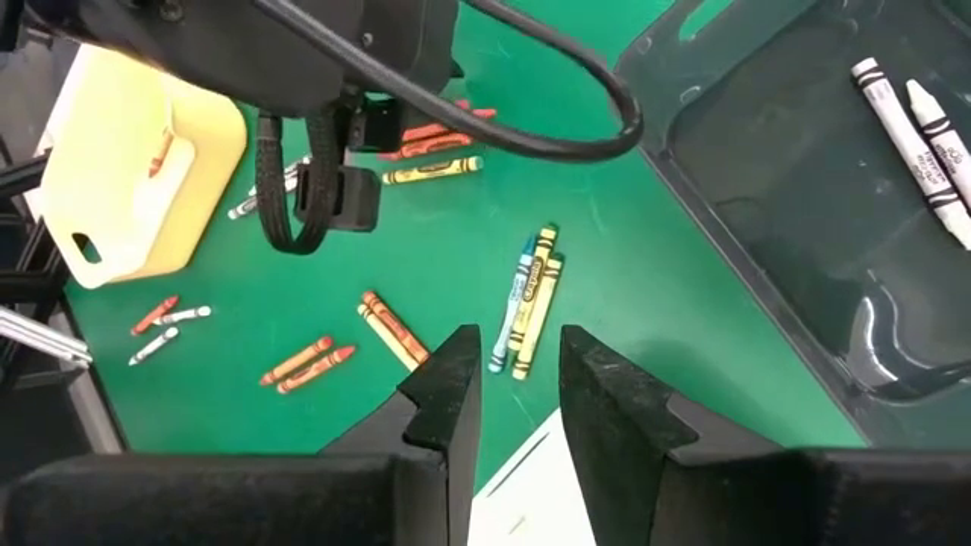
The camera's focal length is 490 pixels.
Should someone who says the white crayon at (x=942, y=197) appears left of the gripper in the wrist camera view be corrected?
yes
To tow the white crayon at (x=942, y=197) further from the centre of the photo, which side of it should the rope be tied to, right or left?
right
